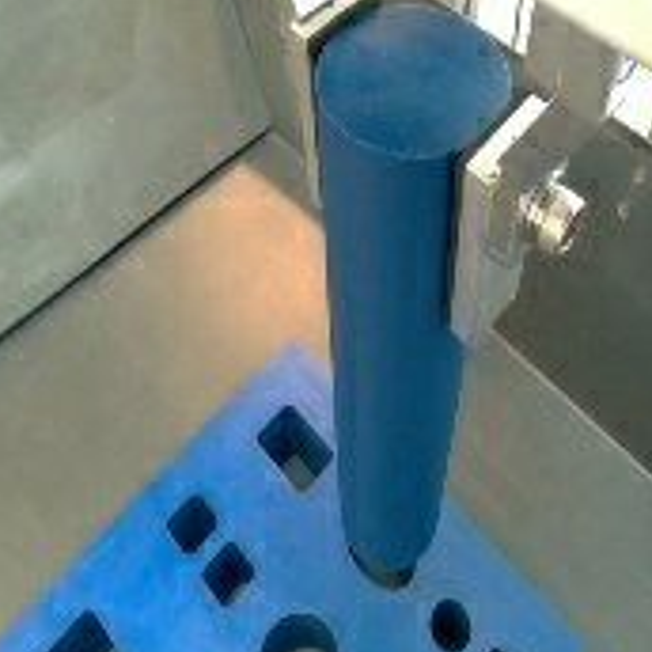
I'd like the distance from the camera to the surface at (248, 513). (in centimeters)
Answer: ~34.9 centimeters
Tell me the distance from the camera to the surface at (464, 339). (in centimeters)
Answer: ~13.3 centimeters
I want to know how far the surface at (346, 36) is from the surface at (248, 513). (in centimeters)
Answer: ~26.1 centimeters
Can you tell how far the surface at (346, 36) is from the camera in centimeters?
Answer: ~12.7 centimeters
How far does the camera sit from the surface at (646, 585) in centimeters?
Answer: ~36.6 centimeters
From the surface at (464, 339), how far is the surface at (502, 483) in centimeters?
Answer: ~29.8 centimeters
Pick the farther one: the surface at (199, 532) or the surface at (130, 289).
Answer: the surface at (130, 289)
